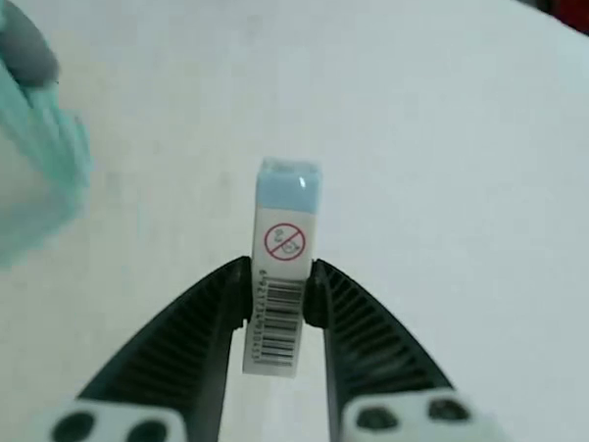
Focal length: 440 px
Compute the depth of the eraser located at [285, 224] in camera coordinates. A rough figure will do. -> 13 cm from the camera.
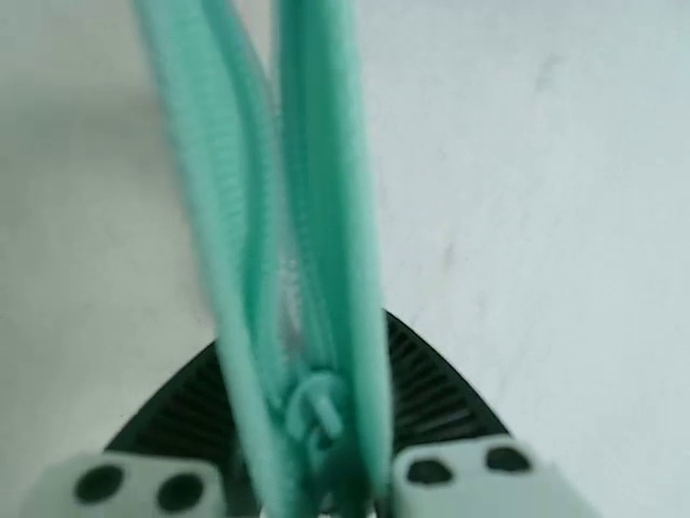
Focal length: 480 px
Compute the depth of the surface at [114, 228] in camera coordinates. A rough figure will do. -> 23 cm from the camera.
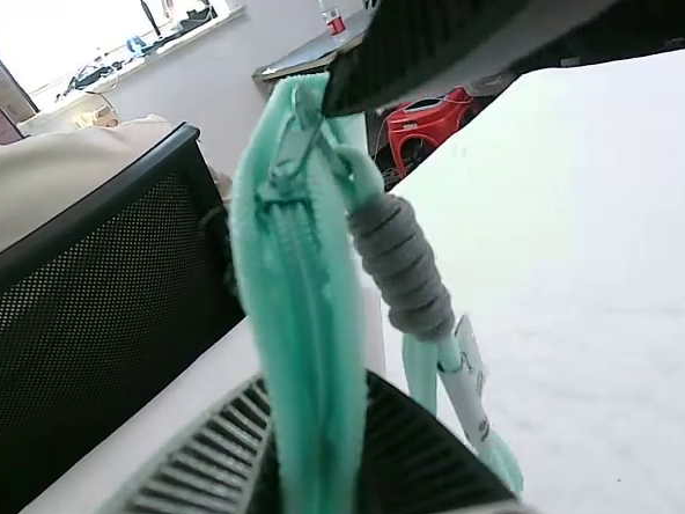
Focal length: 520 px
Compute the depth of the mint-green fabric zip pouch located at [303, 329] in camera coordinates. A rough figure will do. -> 10 cm from the camera.
